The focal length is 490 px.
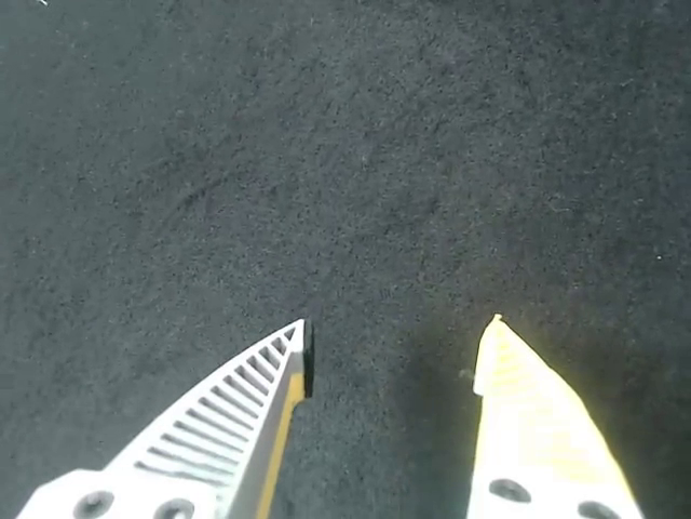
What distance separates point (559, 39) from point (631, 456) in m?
0.135

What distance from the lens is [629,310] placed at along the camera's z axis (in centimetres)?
14.5

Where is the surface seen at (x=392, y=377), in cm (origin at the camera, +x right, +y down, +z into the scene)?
(1.9, 3.9, 15.6)

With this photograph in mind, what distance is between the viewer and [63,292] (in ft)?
0.633

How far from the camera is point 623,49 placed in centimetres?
16.6

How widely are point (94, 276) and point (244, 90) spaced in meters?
0.094

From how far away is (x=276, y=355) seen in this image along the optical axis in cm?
11.4

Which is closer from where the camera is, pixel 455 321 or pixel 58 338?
pixel 455 321

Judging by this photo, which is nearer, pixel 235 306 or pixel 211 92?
pixel 235 306

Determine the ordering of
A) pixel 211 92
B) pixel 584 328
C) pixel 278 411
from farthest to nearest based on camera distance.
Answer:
1. pixel 211 92
2. pixel 584 328
3. pixel 278 411

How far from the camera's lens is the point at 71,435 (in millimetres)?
177

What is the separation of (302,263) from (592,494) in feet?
0.382

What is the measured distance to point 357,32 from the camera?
0.191 meters

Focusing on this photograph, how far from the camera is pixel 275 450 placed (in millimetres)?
102

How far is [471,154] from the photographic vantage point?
0.553 ft

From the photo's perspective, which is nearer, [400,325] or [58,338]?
[400,325]

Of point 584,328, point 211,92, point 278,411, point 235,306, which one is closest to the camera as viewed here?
point 278,411

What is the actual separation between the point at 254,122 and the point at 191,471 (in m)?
0.140

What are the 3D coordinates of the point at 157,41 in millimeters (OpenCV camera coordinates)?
(-77, -92, 214)

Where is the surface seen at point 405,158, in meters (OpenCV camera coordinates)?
(0.025, -0.034, 0.174)

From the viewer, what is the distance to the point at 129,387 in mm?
176

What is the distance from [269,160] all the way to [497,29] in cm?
9.5

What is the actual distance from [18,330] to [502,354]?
0.181 metres
